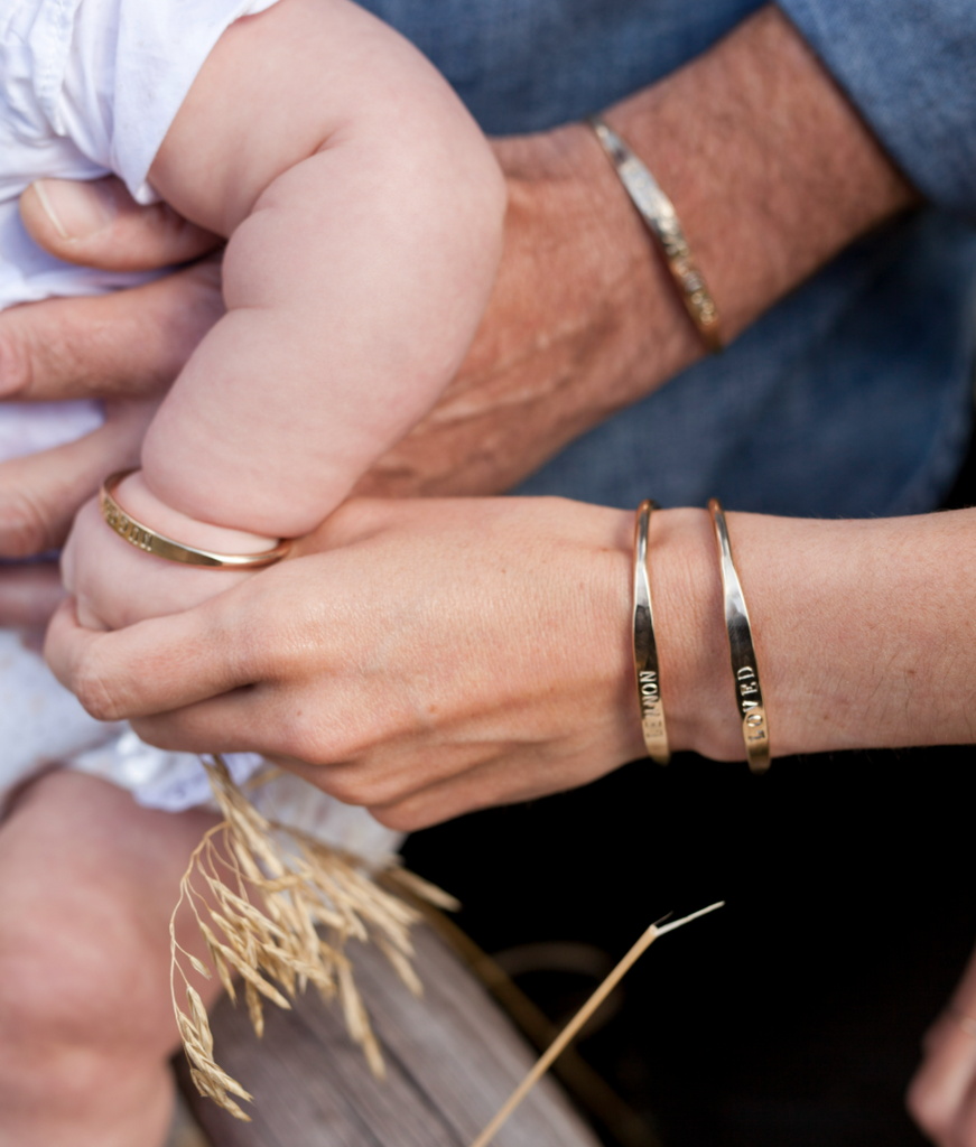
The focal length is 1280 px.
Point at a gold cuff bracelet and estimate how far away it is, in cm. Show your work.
Location: (741, 652)
Edge pixels: (716, 497), (762, 771)
Size in pixels = √((762 - 716)² + (771 - 497)²) = 278 px
Physical size ≈ 5.2 cm
Distance = focal length × physical size / size in pixels = 1280 × 5.2 / 278 = 23.9 cm
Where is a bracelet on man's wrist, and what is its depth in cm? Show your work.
Location: (663, 231)
Edge pixels: (598, 115), (721, 347)
Size in pixels = √((721 - 598)² + (347 - 115)²) = 263 px
Physical size ≈ 6.5 cm
Distance = focal length × physical size / size in pixels = 1280 × 6.5 / 263 = 31.6 cm
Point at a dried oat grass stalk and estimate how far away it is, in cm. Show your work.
Location: (280, 928)
Edge pixels: (214, 1100), (314, 839)
Size in pixels = √((314 - 214)² + (1100 - 839)²) = 280 px
Physical size ≈ 5.9 cm
Distance = focal length × physical size / size in pixels = 1280 × 5.9 / 280 = 27.0 cm
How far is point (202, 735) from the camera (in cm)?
26.1
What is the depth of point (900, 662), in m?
0.24
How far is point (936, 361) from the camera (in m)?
0.40
